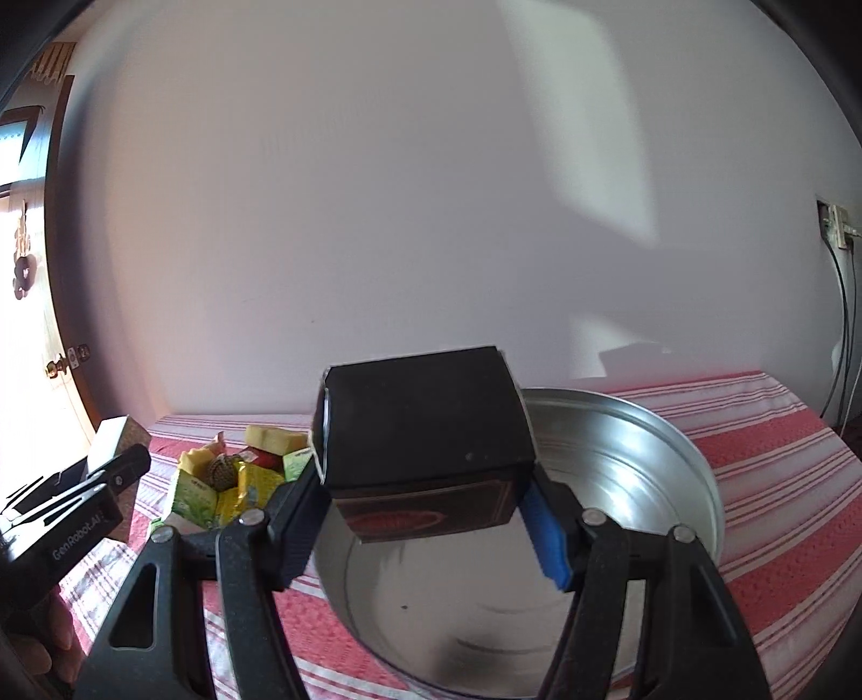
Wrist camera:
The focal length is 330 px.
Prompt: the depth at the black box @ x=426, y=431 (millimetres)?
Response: 94 millimetres

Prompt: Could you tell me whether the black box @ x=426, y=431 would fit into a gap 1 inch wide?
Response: No

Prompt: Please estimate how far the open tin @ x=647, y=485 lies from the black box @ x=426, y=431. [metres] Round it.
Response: 0.22 metres

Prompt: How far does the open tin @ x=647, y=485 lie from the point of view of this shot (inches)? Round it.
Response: 8 inches

